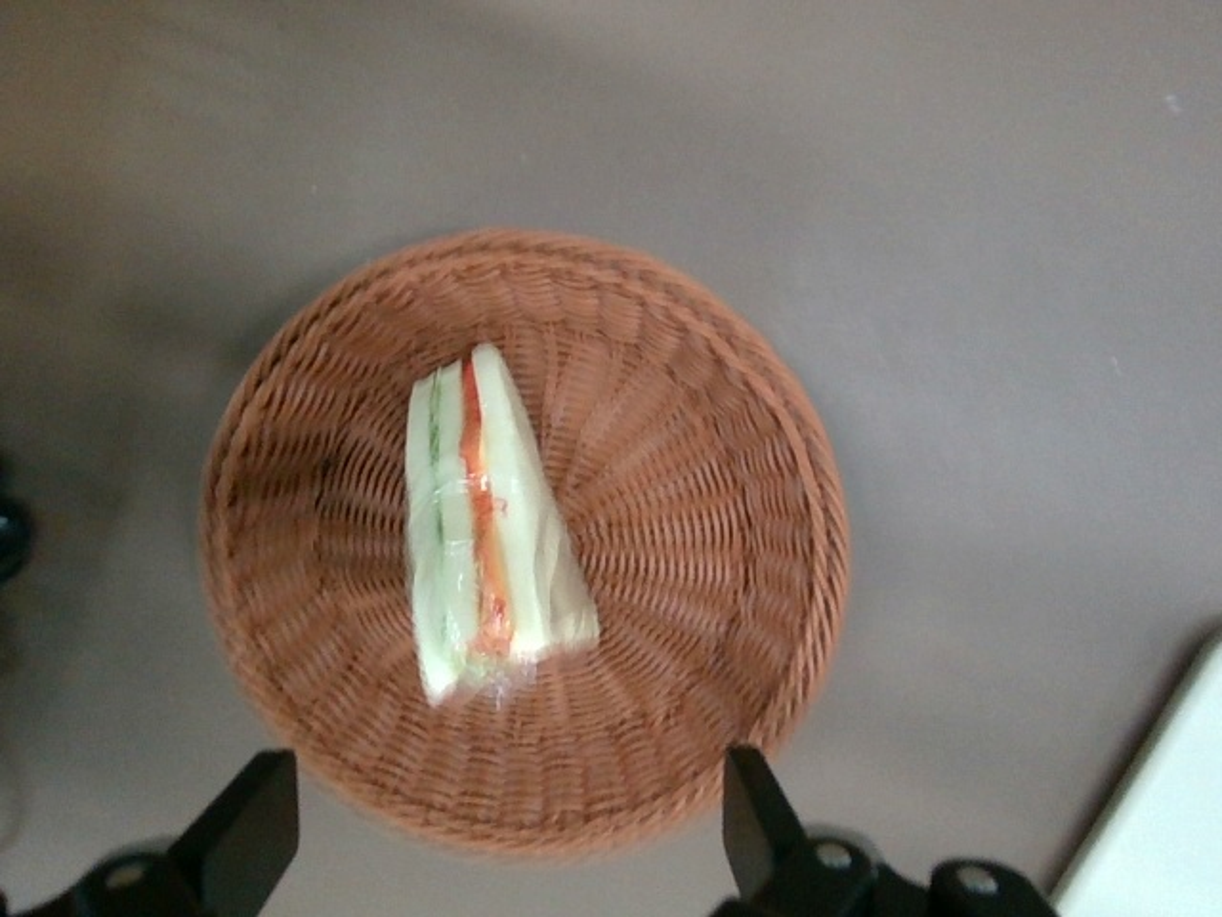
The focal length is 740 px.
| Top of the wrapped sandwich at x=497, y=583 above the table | 12.6 centimeters |
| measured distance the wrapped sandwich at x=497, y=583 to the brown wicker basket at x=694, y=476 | 12.9 centimeters |
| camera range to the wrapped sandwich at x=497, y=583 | 26.4 centimeters |
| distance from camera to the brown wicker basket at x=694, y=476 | 35.8 centimeters |
